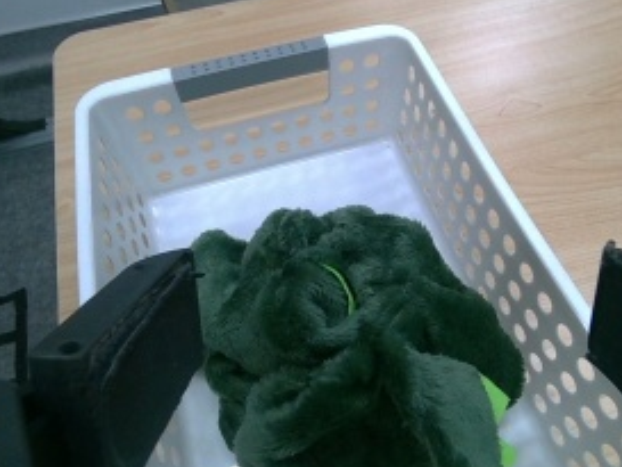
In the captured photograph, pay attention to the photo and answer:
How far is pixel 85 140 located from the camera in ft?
0.75

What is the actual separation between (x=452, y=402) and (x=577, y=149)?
23.2 centimetres

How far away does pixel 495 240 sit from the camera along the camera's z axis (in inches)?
8.30

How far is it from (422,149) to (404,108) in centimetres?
3.1

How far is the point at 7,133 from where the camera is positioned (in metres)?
1.17

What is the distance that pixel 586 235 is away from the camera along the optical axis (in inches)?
10.63

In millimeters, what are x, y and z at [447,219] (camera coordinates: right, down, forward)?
(72, -7, 255)

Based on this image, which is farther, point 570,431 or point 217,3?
point 217,3

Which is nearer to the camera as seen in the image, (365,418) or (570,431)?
(365,418)

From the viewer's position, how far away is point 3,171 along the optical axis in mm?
1152

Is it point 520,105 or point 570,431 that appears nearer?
point 570,431

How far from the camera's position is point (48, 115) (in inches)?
48.43

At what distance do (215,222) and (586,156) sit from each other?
0.23m

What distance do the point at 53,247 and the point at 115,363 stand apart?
108.4cm

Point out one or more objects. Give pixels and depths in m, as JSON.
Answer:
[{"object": "dark green plush toy", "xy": [352, 361], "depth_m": 0.153}, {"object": "white perforated basket", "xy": [500, 233], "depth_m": 0.207}]

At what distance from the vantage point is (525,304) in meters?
0.20

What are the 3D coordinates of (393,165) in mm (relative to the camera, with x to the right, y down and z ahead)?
(51, -42, 302)

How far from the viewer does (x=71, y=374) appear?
0.206 ft
